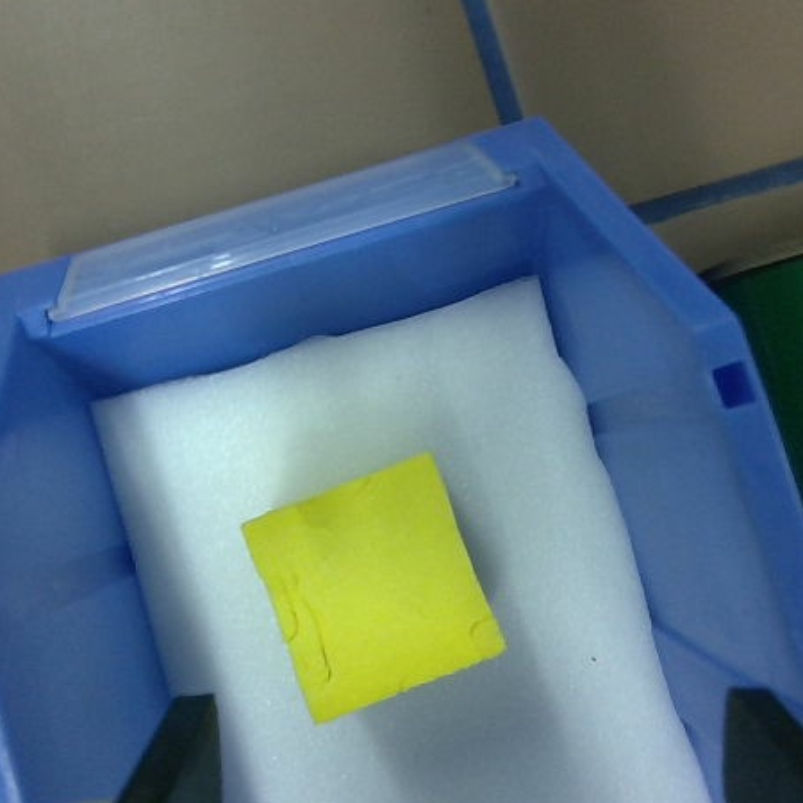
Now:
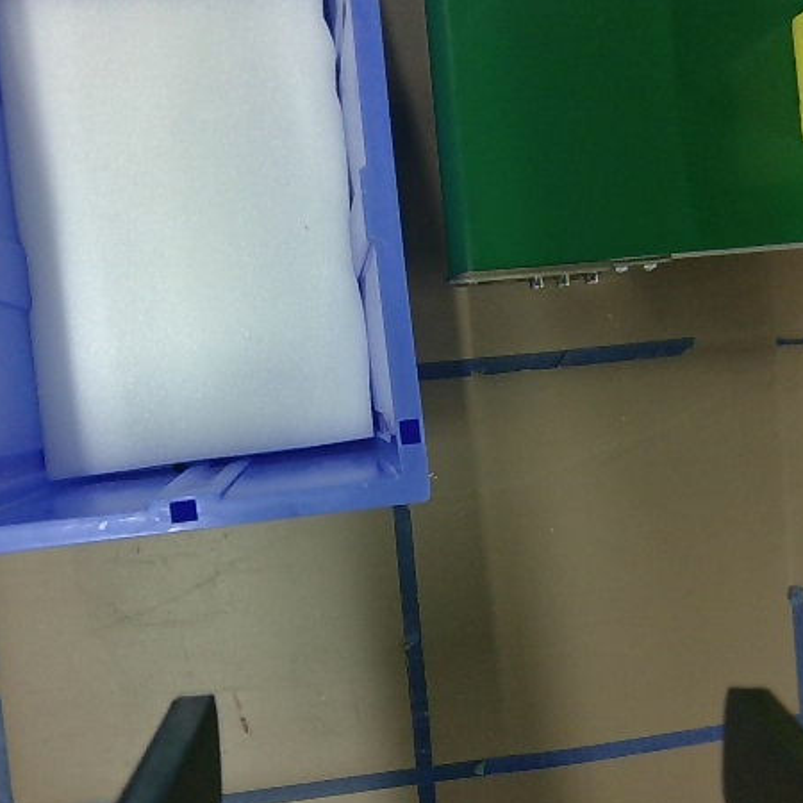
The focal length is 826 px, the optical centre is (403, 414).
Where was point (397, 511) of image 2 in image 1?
out of view
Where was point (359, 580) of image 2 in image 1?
out of view
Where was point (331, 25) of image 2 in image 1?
[569, 365]
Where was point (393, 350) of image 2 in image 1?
out of view
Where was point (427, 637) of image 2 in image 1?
out of view
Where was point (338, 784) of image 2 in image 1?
out of view
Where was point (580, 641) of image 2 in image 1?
out of view
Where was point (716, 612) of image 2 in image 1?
out of view
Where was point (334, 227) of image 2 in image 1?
[634, 648]
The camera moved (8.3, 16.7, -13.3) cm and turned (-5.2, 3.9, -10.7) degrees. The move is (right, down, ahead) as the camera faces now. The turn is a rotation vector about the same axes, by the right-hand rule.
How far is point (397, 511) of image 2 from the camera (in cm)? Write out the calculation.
Match in image 1: out of view, so can't triangulate
Estimated depth ≈ 48.4 cm
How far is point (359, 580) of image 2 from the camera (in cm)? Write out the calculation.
Match in image 1: out of view, so can't triangulate
Estimated depth ≈ 48.4 cm
